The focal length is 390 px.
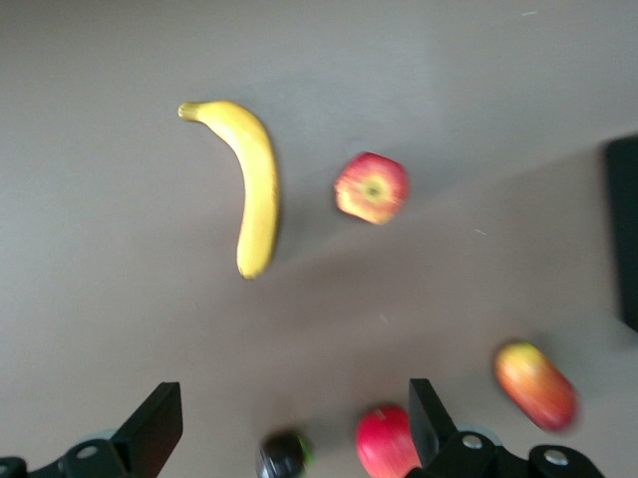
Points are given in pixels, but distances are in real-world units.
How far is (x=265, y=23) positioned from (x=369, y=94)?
124 millimetres

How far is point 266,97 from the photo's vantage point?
396 mm

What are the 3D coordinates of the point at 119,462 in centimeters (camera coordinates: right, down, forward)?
(-5.3, 5.7, 9.9)

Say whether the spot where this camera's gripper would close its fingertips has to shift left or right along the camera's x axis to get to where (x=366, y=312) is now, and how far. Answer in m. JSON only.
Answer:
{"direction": "right", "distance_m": 0.062}

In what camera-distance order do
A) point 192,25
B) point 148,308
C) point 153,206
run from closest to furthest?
point 192,25 < point 153,206 < point 148,308

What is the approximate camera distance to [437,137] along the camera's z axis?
1.332ft

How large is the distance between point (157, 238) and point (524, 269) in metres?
0.417

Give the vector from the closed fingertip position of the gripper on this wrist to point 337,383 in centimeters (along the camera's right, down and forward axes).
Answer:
(2.9, 11.0, 30.7)

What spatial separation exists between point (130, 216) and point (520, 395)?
0.477 m

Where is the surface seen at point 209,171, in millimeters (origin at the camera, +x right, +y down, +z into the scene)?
(-120, -77, 412)

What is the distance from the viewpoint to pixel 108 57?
15.14 inches

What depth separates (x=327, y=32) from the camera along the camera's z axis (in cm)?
38.2

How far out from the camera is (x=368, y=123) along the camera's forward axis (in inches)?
15.84

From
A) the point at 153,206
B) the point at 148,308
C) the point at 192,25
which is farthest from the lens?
the point at 148,308

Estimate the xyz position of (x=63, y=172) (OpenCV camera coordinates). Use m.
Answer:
(-0.277, -0.076, 0.410)

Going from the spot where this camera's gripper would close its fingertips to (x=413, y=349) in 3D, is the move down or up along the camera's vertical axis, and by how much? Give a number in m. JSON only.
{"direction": "down", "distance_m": 0.064}

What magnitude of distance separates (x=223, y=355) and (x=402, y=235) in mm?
253

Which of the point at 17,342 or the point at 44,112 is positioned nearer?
the point at 44,112

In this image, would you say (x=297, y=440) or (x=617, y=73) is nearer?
(x=617, y=73)

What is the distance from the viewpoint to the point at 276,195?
39.6 centimetres

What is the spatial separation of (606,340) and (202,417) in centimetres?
50.3

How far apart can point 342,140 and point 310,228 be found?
0.328ft

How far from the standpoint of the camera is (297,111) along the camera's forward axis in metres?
0.399

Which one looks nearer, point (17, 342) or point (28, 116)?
point (28, 116)

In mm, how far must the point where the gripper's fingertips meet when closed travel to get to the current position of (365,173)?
239

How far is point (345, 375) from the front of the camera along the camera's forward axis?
0.469 meters

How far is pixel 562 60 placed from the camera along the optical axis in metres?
0.390
